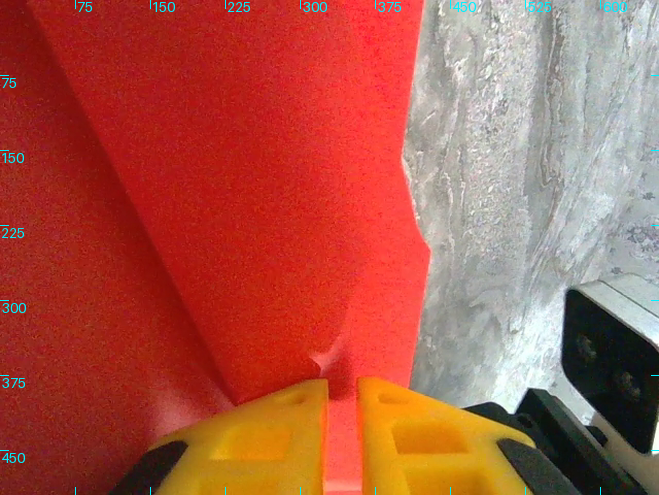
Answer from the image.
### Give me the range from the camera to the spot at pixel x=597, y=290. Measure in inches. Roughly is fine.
5in

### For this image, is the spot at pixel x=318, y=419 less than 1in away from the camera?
No

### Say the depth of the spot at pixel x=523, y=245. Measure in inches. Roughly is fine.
8in

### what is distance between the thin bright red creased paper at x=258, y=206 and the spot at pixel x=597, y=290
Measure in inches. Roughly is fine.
5in

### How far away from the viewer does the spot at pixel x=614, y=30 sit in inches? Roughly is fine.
8in

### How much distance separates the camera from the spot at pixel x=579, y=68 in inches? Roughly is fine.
7in

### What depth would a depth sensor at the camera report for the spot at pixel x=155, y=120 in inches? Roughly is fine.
2in

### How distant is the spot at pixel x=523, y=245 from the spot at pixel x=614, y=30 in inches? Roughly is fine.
5in

